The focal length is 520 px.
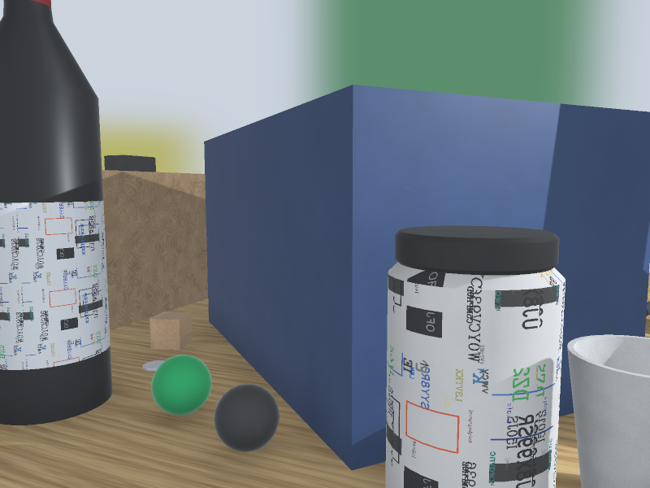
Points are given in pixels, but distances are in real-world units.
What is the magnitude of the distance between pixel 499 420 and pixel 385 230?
124 millimetres

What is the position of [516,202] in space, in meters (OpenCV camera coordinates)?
(0.125, -0.027, 0.339)

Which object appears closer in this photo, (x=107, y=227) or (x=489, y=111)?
(x=489, y=111)

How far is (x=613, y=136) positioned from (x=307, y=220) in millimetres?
227

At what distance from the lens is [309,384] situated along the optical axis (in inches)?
14.05

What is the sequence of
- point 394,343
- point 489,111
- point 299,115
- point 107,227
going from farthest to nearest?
1. point 107,227
2. point 299,115
3. point 489,111
4. point 394,343

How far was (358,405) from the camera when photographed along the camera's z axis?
30.3 cm

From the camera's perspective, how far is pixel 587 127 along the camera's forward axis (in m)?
0.360

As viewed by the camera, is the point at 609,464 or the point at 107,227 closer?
the point at 609,464

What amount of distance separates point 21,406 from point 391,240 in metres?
0.282

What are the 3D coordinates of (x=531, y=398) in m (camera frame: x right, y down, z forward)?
(0.084, 0.063, 0.212)

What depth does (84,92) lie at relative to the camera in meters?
0.372

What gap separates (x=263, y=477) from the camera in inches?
11.71

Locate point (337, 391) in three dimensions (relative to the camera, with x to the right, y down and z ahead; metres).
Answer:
(0.008, 0.090, 0.317)

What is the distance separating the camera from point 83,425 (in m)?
0.363

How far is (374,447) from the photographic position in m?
0.310

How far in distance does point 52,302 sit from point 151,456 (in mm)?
129

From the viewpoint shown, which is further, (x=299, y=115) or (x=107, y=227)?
(x=107, y=227)

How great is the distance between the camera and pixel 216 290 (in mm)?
601

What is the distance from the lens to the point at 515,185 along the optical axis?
337 mm

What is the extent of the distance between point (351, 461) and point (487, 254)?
0.541 ft

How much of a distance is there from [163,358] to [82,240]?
0.576 ft

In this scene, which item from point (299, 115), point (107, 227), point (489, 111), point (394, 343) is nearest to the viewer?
point (394, 343)
